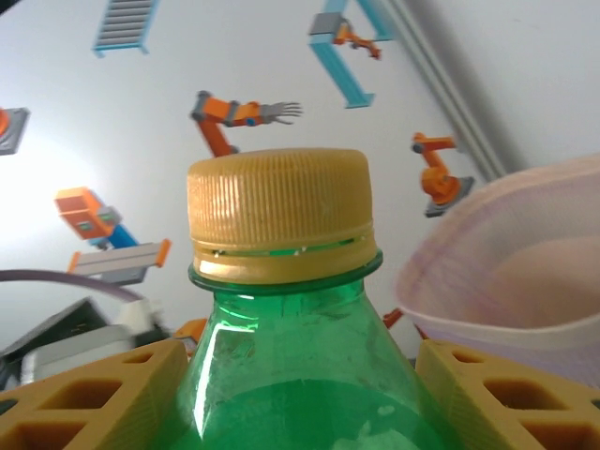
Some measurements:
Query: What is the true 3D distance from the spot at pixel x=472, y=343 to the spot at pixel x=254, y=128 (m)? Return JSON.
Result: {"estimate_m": 0.515}
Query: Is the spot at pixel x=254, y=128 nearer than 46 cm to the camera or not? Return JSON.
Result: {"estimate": false}
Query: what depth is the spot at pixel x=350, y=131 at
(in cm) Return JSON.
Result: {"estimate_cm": 70.0}
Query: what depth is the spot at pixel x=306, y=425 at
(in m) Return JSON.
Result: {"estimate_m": 0.064}
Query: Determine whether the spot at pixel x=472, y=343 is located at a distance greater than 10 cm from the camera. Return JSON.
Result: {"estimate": true}
